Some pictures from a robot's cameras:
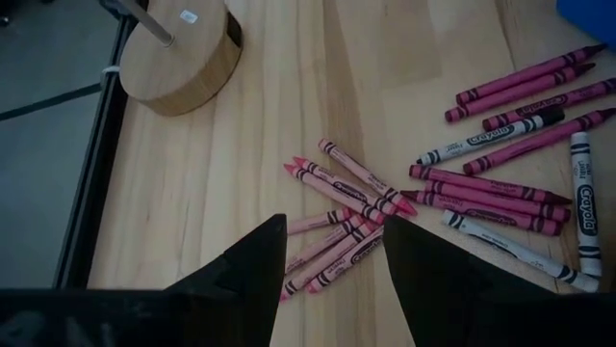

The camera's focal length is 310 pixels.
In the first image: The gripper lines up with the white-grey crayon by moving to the right.
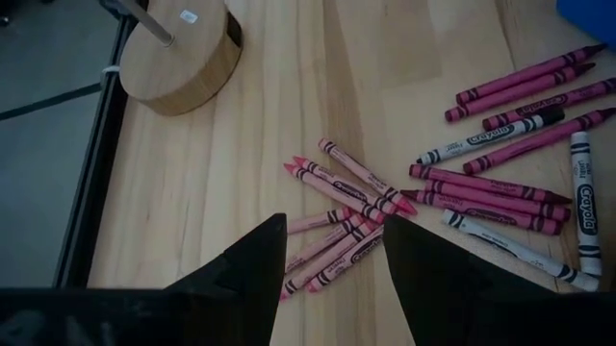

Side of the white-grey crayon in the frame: right.
